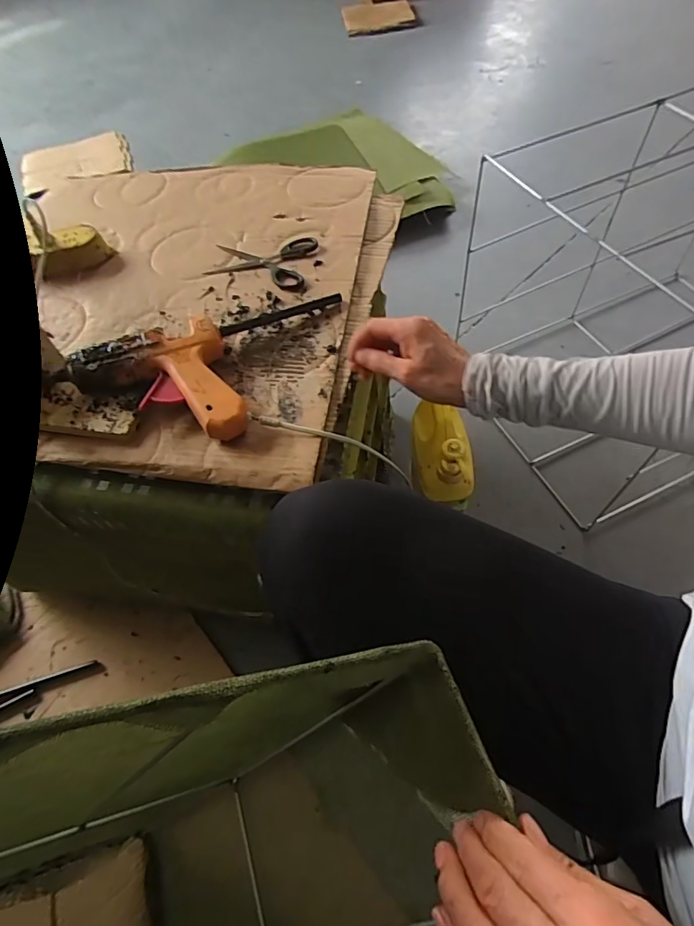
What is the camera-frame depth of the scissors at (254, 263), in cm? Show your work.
Edges: (209, 270), (305, 290)
Physical span parallel to the image plane ≈ 12.8 cm
Apparent span = √((305 - 209)² + (290 - 270)²) = 98 px
Focal length ≈ 490 px
Distance from the camera = focal length × physical span / apparent span = 490 × 12.8 / 98 = 64.0 cm
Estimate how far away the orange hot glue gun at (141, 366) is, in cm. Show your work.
Edges: (71, 382), (226, 383)
Physical span parallel to the image plane ≈ 16.1 cm
Apparent span = √((226 - 71)² + (383 - 382)²) = 155 px
Distance from the camera = focal length × physical span / apparent span = 490 × 16.1 / 155 = 50.9 cm
